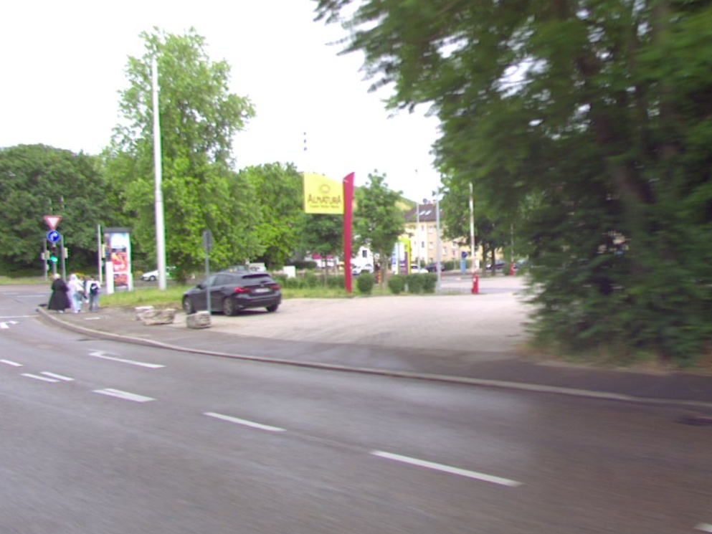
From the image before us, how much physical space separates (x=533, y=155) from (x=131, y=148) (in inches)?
1714

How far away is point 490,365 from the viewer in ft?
33.9

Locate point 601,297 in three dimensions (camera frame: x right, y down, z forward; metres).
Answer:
(3.45, 0.42, 9.64)

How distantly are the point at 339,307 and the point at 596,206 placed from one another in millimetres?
14839

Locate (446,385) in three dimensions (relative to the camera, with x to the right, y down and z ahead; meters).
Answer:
(1.23, 1.55, 9.50)

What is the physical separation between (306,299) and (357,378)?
1815 centimetres

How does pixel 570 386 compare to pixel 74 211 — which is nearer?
pixel 570 386

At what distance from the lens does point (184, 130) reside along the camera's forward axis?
47154mm

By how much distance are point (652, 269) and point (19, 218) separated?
78.1m

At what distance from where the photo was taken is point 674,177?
9.29 metres

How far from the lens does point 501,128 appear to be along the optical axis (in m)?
9.07

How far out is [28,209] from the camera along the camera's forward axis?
3054 inches

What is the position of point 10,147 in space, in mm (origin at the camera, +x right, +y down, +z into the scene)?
(-36294, -12393, 82866)

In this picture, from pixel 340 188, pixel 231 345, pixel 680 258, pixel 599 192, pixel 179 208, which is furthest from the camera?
pixel 179 208

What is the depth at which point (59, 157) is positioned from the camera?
3247 inches

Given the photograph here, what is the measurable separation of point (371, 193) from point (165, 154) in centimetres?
1545

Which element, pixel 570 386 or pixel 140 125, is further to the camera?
pixel 140 125

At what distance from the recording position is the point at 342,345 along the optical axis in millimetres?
13905

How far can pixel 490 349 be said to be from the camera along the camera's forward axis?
1168cm

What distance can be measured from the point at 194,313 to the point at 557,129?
17724 mm

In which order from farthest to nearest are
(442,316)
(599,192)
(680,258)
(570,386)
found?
(442,316) > (599,192) > (680,258) > (570,386)

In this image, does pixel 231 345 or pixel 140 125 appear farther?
pixel 140 125

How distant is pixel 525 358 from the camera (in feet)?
34.0
